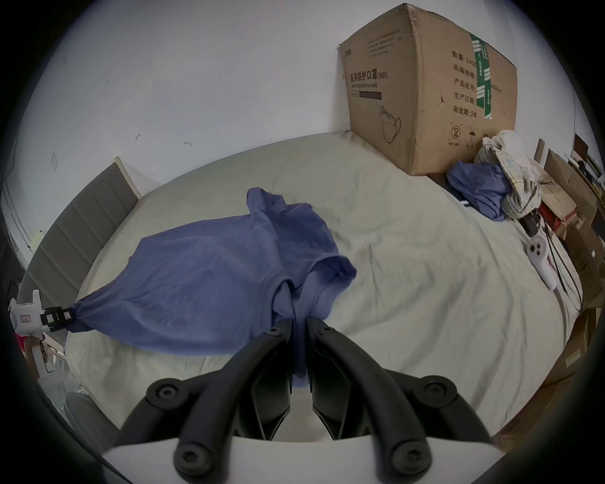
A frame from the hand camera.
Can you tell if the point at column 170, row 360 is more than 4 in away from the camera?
Yep

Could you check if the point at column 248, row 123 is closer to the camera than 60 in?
Yep

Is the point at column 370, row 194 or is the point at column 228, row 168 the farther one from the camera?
The point at column 228, row 168

